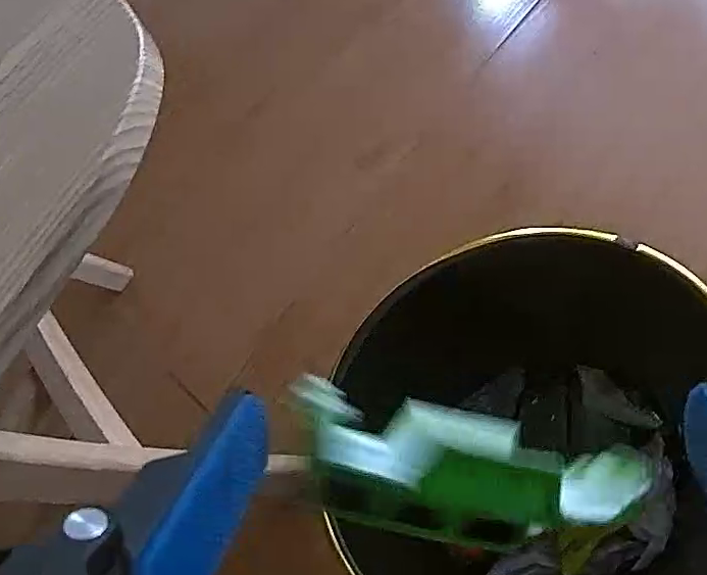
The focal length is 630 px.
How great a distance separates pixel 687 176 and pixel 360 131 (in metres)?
0.40

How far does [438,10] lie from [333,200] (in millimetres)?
331

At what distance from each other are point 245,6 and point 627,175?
71.7 cm

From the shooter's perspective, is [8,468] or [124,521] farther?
[8,468]

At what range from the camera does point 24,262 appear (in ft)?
0.69

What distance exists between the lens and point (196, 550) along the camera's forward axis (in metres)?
0.09

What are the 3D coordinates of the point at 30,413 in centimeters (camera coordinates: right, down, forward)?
(-28.3, 11.0, 48.2)

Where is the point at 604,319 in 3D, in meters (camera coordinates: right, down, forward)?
(0.171, 0.024, 0.405)

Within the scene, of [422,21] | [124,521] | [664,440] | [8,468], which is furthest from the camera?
[422,21]

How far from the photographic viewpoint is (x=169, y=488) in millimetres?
90

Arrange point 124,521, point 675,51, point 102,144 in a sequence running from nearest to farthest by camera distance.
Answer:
point 124,521 < point 102,144 < point 675,51

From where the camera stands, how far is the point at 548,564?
0.42 m

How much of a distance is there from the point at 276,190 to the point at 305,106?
135 millimetres

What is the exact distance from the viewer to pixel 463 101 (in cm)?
73.6

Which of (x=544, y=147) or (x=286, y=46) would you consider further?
(x=286, y=46)

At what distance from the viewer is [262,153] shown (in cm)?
81.9

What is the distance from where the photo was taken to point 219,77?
928 millimetres

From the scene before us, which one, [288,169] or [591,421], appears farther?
[288,169]

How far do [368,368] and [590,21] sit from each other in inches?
23.59

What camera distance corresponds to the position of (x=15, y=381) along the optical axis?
50.0 cm

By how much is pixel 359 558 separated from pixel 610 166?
0.50 m

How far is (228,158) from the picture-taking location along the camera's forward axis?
0.84 metres

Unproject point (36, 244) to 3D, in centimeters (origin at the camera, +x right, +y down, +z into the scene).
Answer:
(-12.0, -1.3, 21.2)
